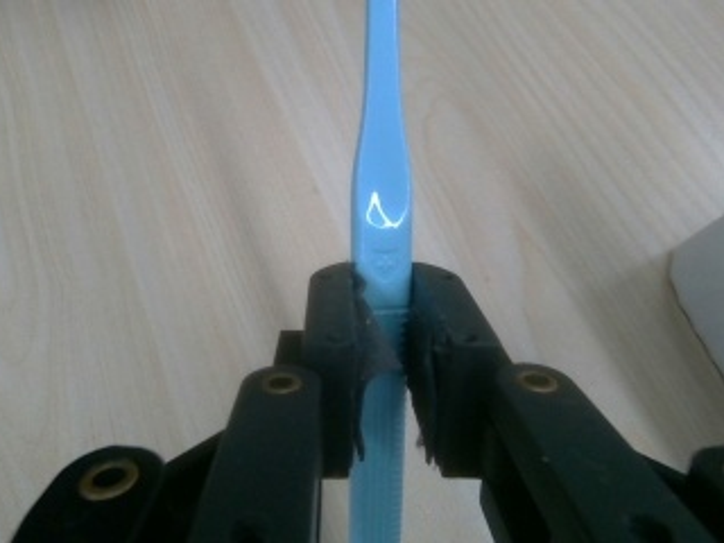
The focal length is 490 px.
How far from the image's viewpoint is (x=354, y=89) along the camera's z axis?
0.722 ft

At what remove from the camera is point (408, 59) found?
228mm

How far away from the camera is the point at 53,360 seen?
17.1 cm

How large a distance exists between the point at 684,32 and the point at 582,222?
122mm

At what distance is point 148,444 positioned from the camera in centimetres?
16.4

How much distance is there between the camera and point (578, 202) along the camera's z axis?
208mm

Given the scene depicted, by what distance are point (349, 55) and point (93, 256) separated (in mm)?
142

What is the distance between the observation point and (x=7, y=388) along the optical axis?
167 mm

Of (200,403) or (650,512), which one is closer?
(650,512)

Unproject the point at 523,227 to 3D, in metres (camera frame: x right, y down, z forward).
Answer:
(0.065, -0.018, 0.202)

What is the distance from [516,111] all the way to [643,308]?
0.10 m

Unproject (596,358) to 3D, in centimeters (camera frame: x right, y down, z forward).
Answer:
(8.6, 3.2, 18.5)

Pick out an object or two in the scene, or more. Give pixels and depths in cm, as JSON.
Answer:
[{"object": "blue handle", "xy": [378, 216], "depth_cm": 9.6}]

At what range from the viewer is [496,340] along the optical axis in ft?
0.26

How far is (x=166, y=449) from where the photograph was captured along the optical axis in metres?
0.16

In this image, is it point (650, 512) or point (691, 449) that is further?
point (691, 449)

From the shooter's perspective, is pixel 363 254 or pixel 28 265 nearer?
pixel 363 254

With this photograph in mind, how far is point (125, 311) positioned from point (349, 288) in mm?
122
